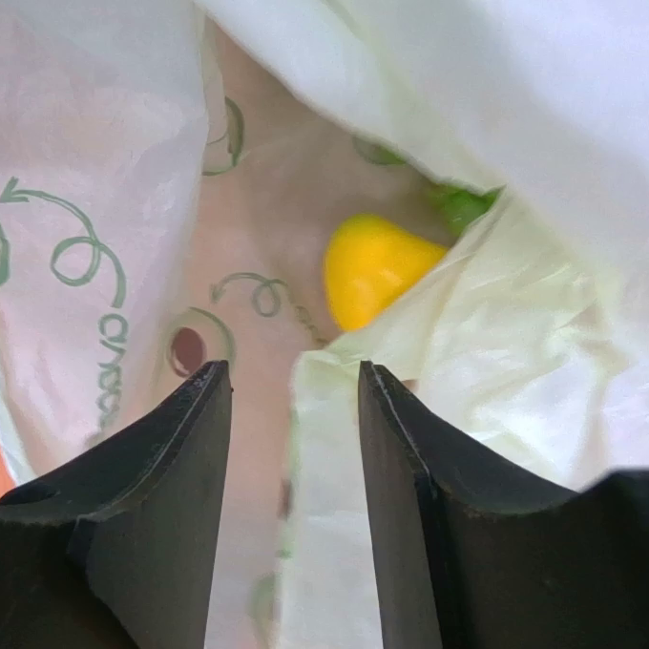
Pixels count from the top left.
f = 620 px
Give the distance from the end effector fingertips to the yellow mango @ <378, 265>. Give it in inches.
Answer: 5.9
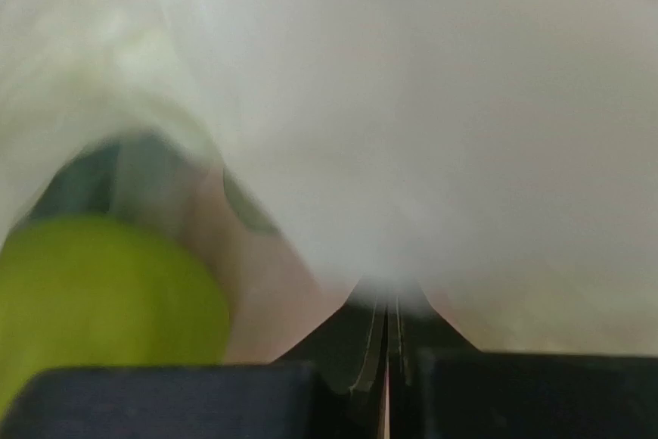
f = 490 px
Give the distance from the end effector fingertips to the green fruit @ <80, 314>. Give it in inches.
Answer: 3.5
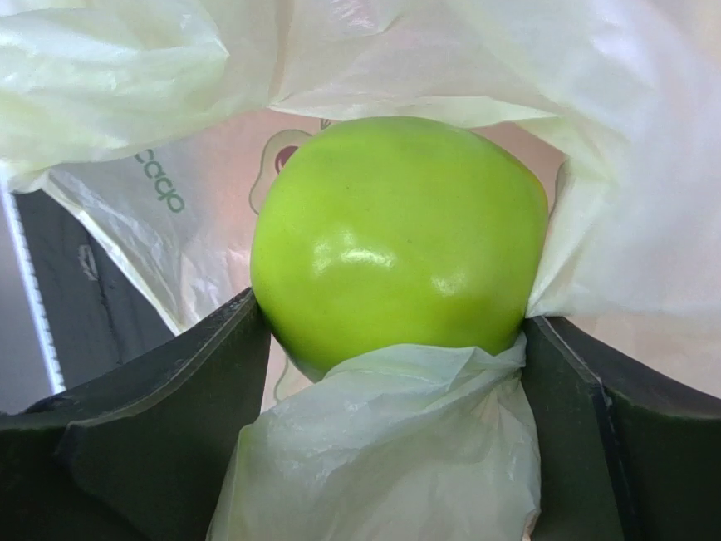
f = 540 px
Give the distance from the end effector fingertips to the green apple @ <399, 240>. Give it in inches.
Answer: 1.6
